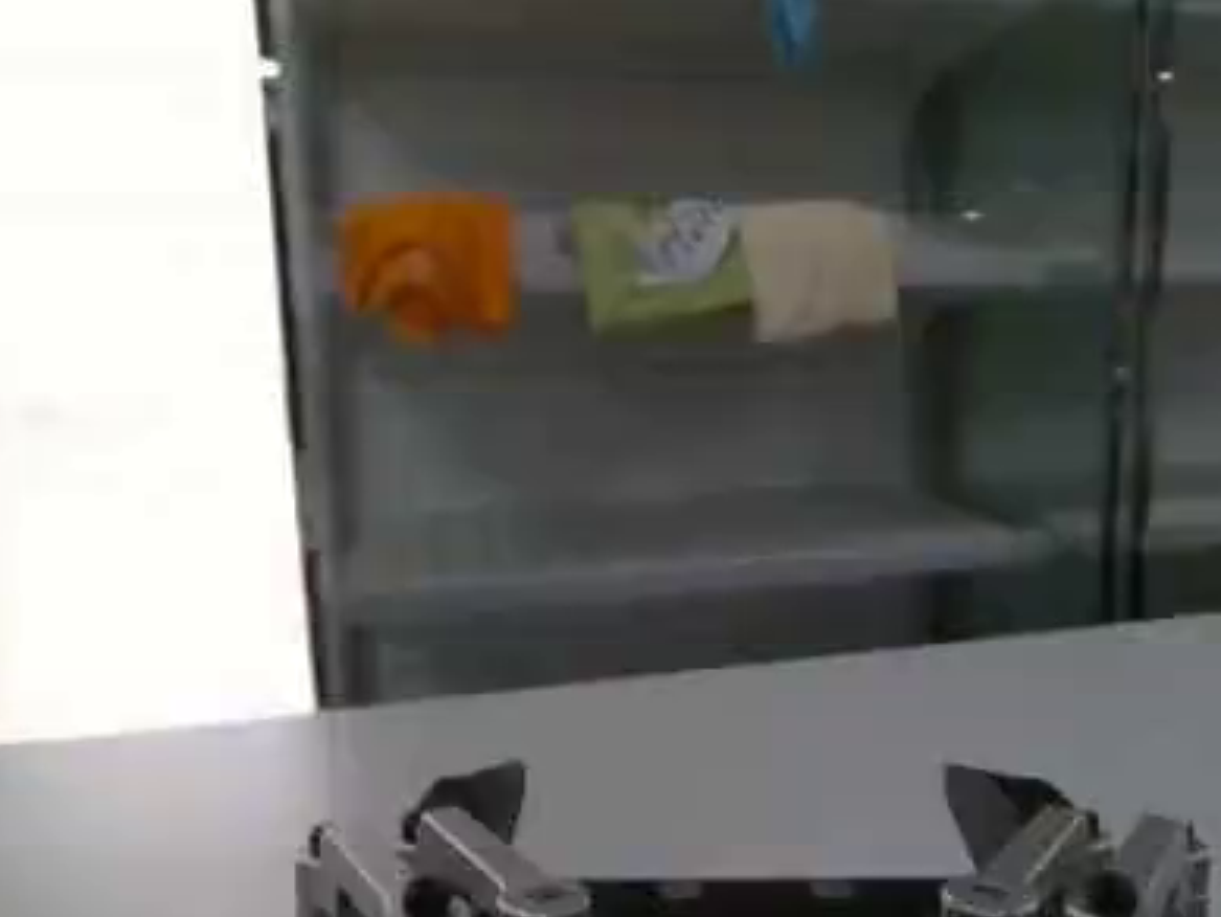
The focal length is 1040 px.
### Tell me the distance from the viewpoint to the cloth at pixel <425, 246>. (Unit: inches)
43.3 inches from the camera.

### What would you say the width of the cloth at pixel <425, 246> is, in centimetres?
About 18.2 centimetres across.

